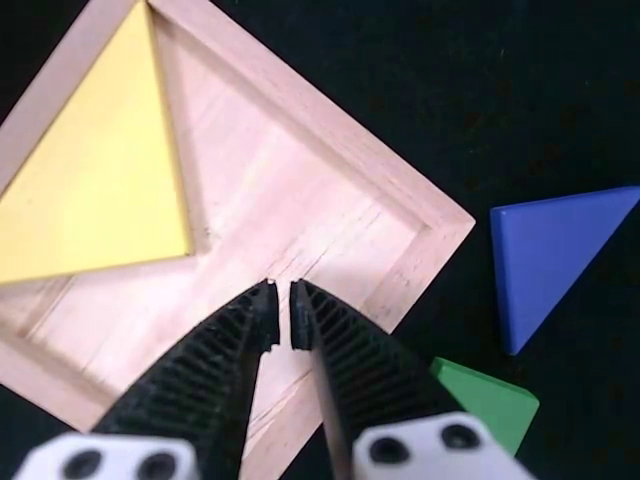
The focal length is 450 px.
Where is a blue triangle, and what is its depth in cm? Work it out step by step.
Pixel: (550, 251)
Opposite edges: (495, 207), (580, 275)
Apparent span = √((580 - 495)² + (275 - 207)²) = 109 px
Physical span ≈ 3.5 cm
Distance from the camera = focal length × physical span / apparent span = 450 × 3.5 / 109 = 14.4 cm
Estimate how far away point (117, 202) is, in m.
0.13
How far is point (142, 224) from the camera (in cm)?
12.7
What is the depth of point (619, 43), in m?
0.14
